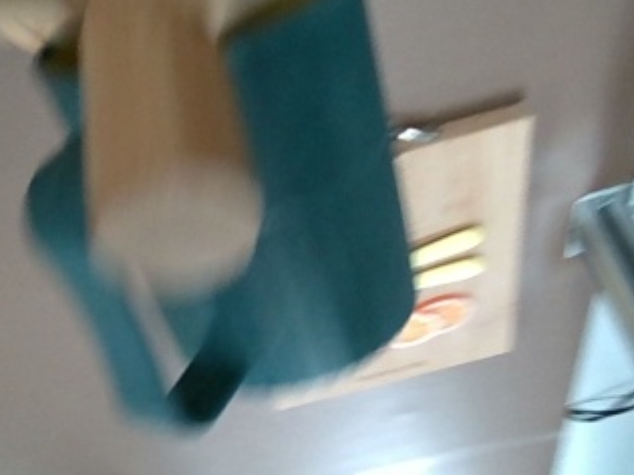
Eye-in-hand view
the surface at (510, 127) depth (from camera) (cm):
52.5
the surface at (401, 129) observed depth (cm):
51.9
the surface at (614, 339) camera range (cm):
84.7
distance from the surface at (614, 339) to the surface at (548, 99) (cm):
40.3
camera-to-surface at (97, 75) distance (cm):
11.9
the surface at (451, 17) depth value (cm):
46.3
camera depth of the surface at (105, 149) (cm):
11.1
